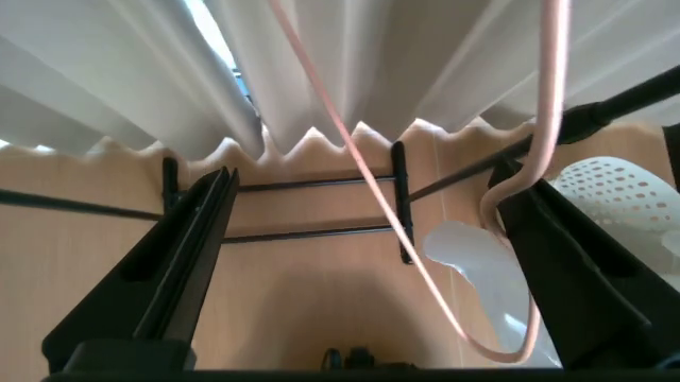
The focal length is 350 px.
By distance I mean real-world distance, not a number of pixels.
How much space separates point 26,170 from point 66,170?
128mm

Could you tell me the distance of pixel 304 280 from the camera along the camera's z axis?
1107 mm

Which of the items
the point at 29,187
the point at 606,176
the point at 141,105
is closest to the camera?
the point at 141,105

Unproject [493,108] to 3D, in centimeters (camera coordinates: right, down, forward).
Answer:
(48.3, -25.3, 107.8)

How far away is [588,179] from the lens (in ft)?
3.333

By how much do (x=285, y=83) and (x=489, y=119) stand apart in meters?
0.745

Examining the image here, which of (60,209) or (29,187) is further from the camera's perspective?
(29,187)

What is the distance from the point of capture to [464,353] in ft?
3.588

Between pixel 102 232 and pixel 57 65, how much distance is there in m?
0.730

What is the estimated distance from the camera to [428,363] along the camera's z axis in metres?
1.083

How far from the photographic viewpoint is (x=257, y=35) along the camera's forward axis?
0.533 metres

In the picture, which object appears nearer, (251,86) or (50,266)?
(251,86)

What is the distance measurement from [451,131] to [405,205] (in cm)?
30.1

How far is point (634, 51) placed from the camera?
2.272ft

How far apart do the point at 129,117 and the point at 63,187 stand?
61.9cm

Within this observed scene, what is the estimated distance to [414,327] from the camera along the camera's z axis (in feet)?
3.612

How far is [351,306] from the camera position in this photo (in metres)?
1.102

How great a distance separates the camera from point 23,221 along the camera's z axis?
1102mm

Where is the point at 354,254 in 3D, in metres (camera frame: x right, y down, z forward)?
(0.053, 0.207, 1.128)

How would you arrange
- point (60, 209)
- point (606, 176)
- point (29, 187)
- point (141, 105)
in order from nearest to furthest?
point (60, 209) → point (141, 105) → point (606, 176) → point (29, 187)

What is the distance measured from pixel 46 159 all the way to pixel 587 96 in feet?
5.515

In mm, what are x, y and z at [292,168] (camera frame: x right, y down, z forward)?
(-151, -74, 1166)

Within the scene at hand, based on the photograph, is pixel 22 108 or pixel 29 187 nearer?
pixel 22 108
